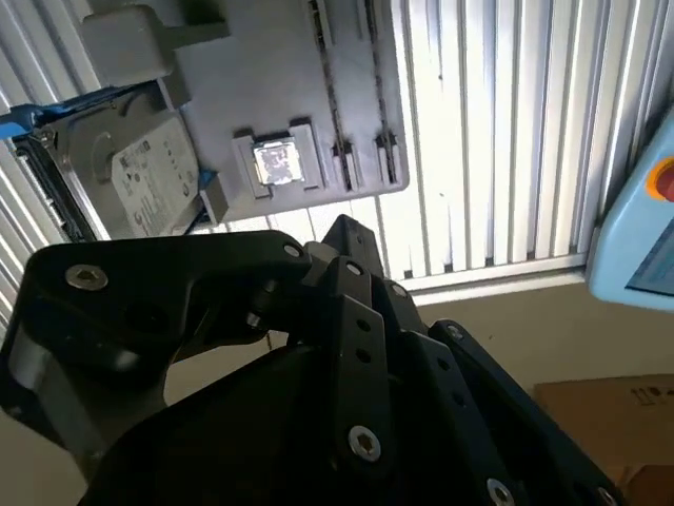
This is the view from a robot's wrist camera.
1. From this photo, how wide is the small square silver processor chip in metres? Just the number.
0.035
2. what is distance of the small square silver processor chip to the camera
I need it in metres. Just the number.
0.332
